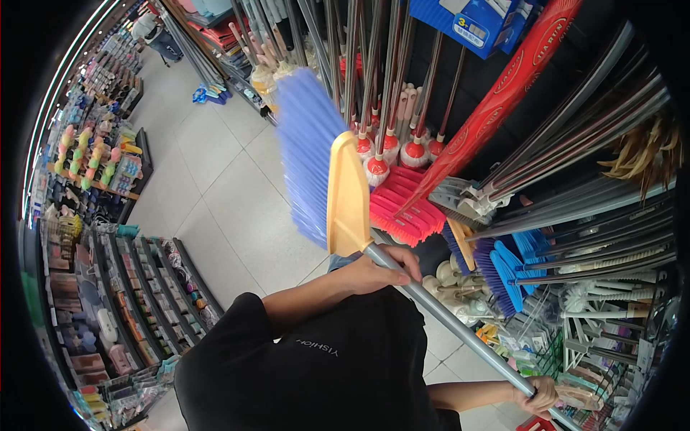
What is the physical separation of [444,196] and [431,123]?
0.309 meters

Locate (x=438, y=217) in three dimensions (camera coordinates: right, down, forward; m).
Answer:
(0.343, -0.004, 0.863)

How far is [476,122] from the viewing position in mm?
271

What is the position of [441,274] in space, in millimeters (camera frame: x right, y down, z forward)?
(489, 317, 1155)

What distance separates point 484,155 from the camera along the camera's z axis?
0.844 m

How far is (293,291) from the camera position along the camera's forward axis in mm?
356

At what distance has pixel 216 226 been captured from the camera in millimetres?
1658

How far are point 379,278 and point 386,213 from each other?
600mm

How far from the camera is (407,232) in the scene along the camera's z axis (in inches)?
33.82

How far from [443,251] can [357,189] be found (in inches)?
46.63

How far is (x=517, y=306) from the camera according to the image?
0.542 m

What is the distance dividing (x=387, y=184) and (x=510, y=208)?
50.8cm

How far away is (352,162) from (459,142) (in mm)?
230

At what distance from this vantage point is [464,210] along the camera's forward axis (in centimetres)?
72.3

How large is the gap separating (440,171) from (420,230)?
480 mm

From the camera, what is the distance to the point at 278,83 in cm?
21.5

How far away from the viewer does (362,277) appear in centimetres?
29.8

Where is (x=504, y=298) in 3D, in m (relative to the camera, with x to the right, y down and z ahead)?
(0.538, 0.288, 0.619)
